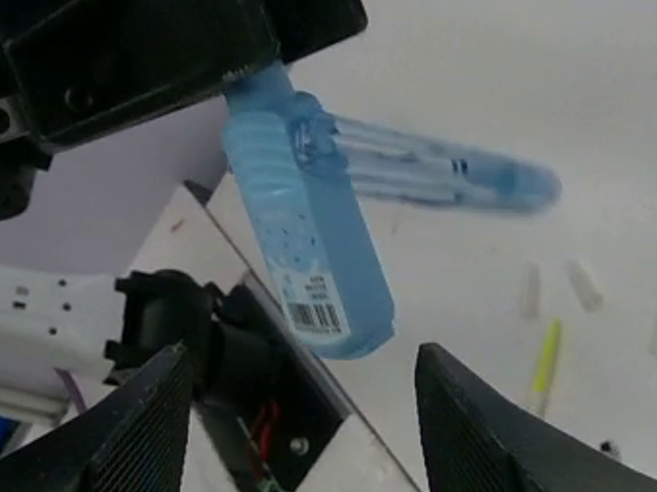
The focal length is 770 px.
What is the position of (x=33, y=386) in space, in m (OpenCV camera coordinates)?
(-0.329, 0.157, 0.842)

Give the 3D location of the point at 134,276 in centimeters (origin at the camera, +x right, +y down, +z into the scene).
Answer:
(-13.5, 2.1, 52.7)

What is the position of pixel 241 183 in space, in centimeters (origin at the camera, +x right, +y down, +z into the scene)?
(-1.5, -1.1, 13.4)

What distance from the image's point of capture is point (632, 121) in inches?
18.14

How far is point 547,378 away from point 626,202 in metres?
0.112

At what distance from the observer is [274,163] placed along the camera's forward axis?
0.421 feet

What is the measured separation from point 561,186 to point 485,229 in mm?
58

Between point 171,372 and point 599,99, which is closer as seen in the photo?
point 171,372

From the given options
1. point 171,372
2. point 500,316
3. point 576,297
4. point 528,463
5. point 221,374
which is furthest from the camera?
point 221,374

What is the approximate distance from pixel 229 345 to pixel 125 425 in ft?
1.584

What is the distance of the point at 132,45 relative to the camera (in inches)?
5.56

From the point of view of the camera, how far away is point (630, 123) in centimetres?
46.1

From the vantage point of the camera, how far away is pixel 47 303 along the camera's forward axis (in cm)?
49.0

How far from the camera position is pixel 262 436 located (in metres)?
0.577

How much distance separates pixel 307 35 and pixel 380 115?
1.715 feet

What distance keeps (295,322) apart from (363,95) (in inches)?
21.56

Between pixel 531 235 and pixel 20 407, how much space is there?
0.612m

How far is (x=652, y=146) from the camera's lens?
17.56 inches

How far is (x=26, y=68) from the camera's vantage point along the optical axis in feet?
0.518

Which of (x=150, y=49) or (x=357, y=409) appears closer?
(x=150, y=49)

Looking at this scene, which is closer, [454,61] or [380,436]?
[380,436]

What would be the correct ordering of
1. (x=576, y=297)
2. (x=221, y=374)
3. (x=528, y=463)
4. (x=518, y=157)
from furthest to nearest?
(x=221, y=374) > (x=518, y=157) > (x=576, y=297) > (x=528, y=463)

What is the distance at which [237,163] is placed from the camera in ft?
0.438
